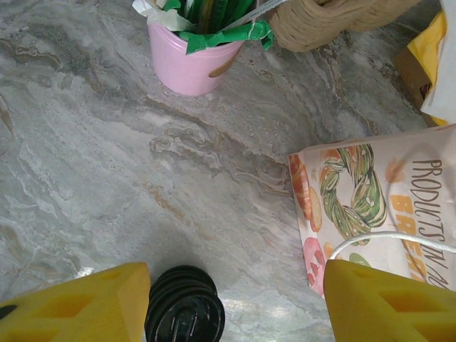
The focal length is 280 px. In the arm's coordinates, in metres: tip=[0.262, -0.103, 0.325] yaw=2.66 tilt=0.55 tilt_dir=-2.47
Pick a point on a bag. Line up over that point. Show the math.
Bag: at (392, 183)
Where the gripper would land: (182, 206)
Offset right in the image ≈ 0.145 m
Offset up in the image ≈ 0.032 m
Image right, in the arm's axes = (cos(yaw), sin(yaw)) = (cos(2.66), sin(2.66)) = (-0.886, 0.463)
Image up, in the arm's axes = (-sin(yaw), cos(yaw)) = (-0.463, -0.886)
Move = offset right × image right + offset up × image up = 0.145 × (-0.886, 0.463) + 0.032 × (-0.463, -0.886) = (-0.143, 0.039) m
Target = tip + move = (0.262, -0.103) + (-0.143, 0.039) = (0.119, -0.064) m
Length of the move = √((-0.143)² + 0.039²) = 0.148 m
Already lined up (within 0.02 m)? 0.148 ≥ 0.02, so no
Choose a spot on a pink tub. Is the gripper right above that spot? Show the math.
Pink tub: at (192, 75)
Where the gripper would land: (182, 206)
Offset right in the image ≈ 0.006 m
Offset up in the image ≈ 0.155 m
Image right, in the arm's axes = (cos(yaw), sin(yaw)) = (cos(2.66), sin(2.66)) = (-0.886, 0.463)
Image up, in the arm's axes = (-sin(yaw), cos(yaw)) = (-0.463, -0.886)
Move = offset right × image right + offset up × image up = 0.006 × (-0.886, 0.463) + 0.155 × (-0.463, -0.886) = (-0.077, -0.135) m
Target = tip + move = (0.262, -0.103) + (-0.077, -0.135) = (0.185, -0.238) m
Length of the move = √((-0.077)² + (-0.135)²) = 0.155 m
Lined up (within 0.02 m)? 0.155 ≥ 0.02, so no
